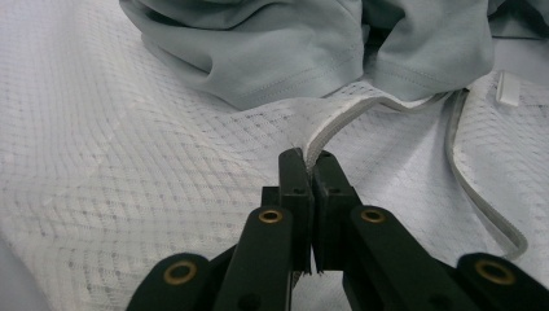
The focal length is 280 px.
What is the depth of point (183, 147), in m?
0.16
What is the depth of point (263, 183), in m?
0.15
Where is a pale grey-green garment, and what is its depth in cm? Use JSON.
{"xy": [259, 52], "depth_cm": 15.6}
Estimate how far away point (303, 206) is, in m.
0.08
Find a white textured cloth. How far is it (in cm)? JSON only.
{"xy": [137, 165], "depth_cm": 15.6}
